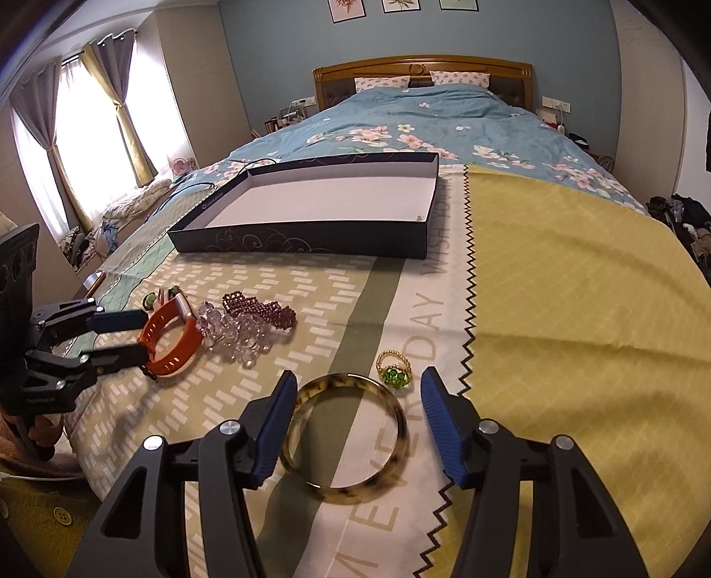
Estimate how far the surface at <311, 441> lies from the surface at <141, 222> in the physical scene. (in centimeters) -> 235.0
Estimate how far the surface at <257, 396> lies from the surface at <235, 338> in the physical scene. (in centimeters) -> 4.7
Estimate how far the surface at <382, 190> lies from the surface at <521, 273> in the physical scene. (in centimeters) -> 18.8
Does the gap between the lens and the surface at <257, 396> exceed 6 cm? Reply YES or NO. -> YES
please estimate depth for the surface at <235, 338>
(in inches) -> 6.6
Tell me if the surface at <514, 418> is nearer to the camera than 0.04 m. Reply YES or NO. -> NO
